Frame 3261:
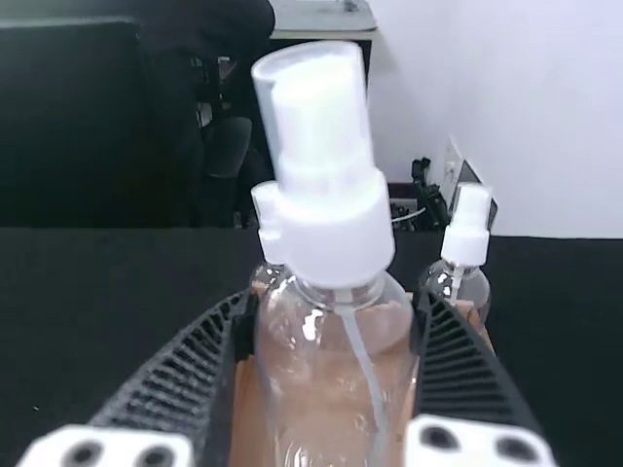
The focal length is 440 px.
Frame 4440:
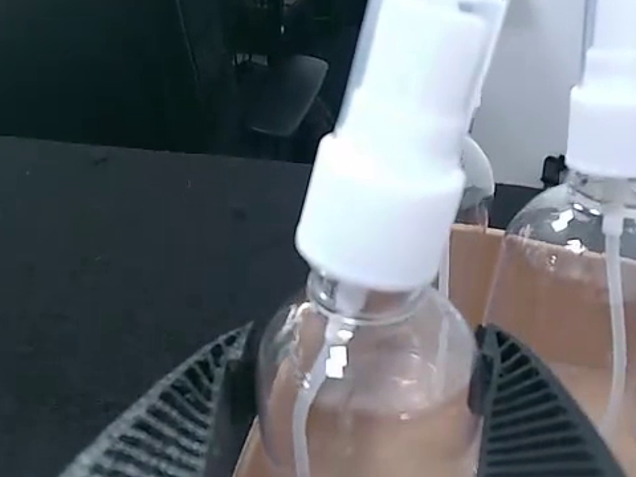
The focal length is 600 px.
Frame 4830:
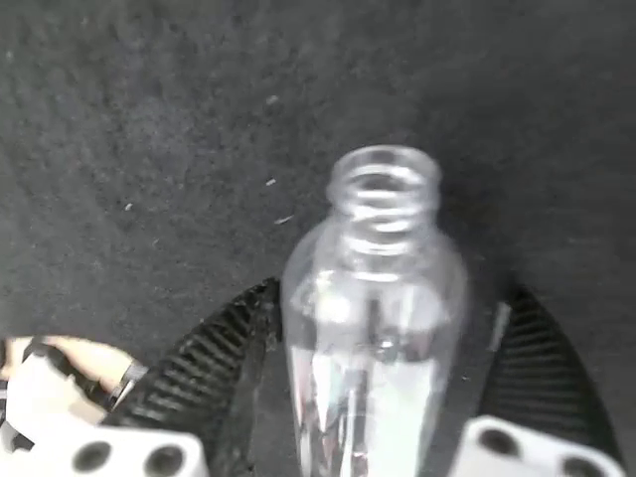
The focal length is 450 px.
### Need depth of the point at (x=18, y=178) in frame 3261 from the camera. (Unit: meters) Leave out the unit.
0.617

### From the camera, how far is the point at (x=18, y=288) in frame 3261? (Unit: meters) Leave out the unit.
0.351

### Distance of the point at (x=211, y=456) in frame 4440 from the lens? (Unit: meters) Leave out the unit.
0.094

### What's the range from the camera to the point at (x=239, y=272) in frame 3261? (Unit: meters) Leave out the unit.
0.366

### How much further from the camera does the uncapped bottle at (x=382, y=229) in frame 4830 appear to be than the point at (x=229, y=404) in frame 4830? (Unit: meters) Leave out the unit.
0.021

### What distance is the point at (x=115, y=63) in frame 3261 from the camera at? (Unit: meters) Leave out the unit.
0.527

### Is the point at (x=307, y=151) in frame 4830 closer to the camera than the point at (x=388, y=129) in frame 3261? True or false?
true

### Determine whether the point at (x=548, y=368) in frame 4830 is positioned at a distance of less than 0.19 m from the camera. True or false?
true

